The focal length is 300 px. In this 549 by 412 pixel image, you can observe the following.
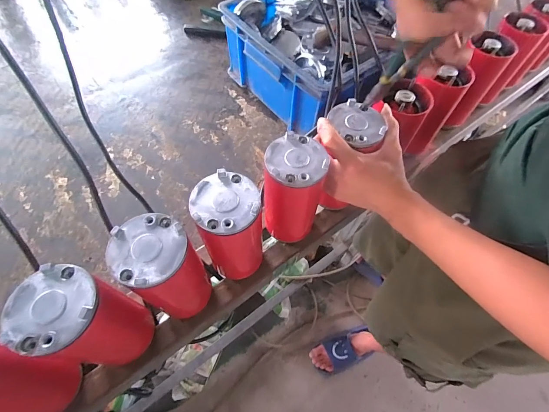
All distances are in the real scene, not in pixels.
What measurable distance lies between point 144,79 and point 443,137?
661 millimetres

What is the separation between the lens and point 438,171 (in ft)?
1.742

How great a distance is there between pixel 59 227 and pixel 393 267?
2.154 feet

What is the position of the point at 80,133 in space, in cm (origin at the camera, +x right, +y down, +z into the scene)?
(-37.8, -14.1, 57.6)

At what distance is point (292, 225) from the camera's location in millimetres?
483

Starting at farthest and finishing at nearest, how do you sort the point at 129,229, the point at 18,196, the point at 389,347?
the point at 389,347 → the point at 18,196 → the point at 129,229

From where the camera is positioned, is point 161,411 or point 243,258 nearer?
point 243,258

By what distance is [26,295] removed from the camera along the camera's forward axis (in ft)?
0.860

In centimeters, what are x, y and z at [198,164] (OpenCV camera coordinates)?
(-14.2, -7.8, 55.2)

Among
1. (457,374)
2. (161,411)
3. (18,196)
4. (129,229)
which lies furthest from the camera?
(161,411)

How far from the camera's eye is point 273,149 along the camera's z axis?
35.5 cm

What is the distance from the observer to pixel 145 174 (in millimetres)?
536

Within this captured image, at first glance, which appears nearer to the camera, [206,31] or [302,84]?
[302,84]

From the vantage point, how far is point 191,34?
0.745 meters

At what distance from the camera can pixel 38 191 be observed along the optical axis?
51.2cm

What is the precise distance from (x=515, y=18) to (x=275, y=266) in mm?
627

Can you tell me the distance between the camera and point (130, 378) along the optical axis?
1.296 feet

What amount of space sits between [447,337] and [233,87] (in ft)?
2.027

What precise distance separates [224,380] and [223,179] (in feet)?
3.274

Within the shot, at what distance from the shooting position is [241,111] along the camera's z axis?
62.3 cm

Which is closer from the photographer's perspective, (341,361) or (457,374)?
(457,374)

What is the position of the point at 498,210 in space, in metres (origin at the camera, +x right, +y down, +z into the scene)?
(0.260, 0.005, 0.343)

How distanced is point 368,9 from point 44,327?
731 millimetres
